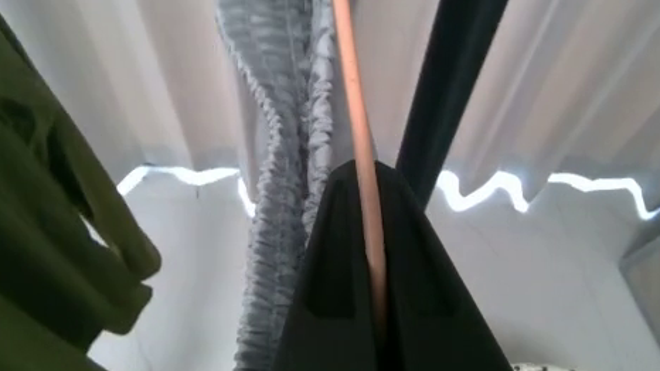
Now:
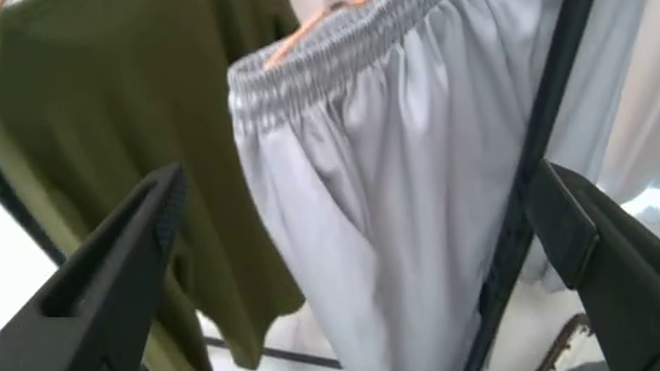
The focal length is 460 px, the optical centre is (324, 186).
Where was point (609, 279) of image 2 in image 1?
on the gripper
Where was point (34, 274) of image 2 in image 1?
out of view
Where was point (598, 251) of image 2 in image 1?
on the gripper
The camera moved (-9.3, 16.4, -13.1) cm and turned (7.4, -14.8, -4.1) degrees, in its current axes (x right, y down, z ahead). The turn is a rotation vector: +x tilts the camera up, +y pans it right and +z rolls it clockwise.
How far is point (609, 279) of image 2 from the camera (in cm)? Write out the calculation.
In image 1: it moves with the camera, so can't triangulate
Depth ≈ 15.0 cm
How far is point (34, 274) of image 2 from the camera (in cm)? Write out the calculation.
In image 1: out of view, so can't triangulate
Depth ≈ 136.0 cm
